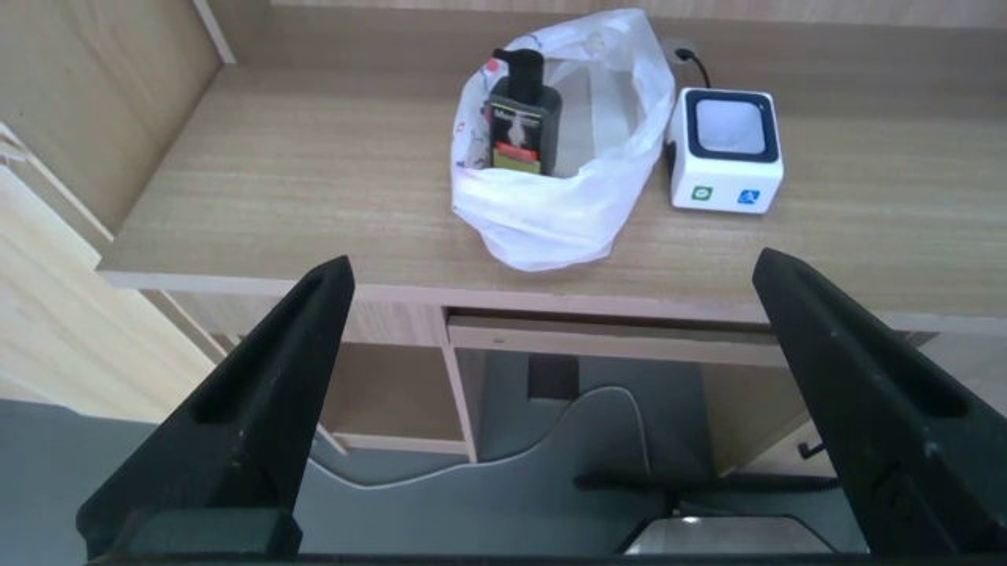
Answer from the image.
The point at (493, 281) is 0 millimeters above the table.
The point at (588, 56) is 31 millimeters above the table.
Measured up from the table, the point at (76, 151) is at 59 millimeters.
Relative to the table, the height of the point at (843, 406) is 307 millimeters.
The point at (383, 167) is 0 millimeters above the table.
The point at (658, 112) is 42 millimeters above the table.
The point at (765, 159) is 59 millimeters above the table.
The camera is 399 millimeters above the table.
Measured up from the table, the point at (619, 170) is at 84 millimeters.
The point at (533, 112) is 96 millimeters above the table.
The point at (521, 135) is 67 millimeters above the table.
